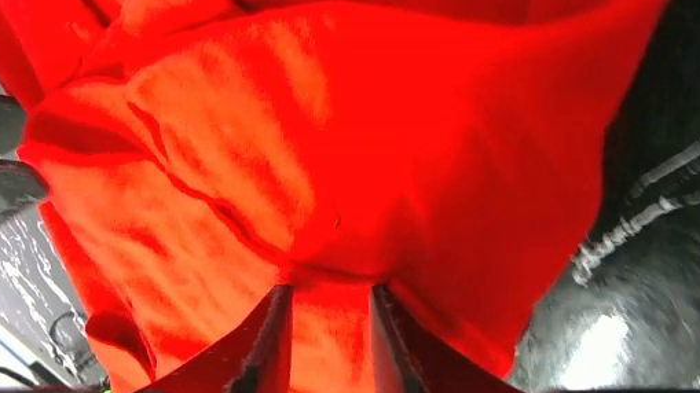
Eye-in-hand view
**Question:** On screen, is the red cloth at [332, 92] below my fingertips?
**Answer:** No.

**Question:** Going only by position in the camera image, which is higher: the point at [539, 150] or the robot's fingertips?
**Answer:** In the camera image, the point at [539, 150] appears higher than the robot's fingertips.

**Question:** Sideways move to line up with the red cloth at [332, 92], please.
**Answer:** 1 millimeter right.

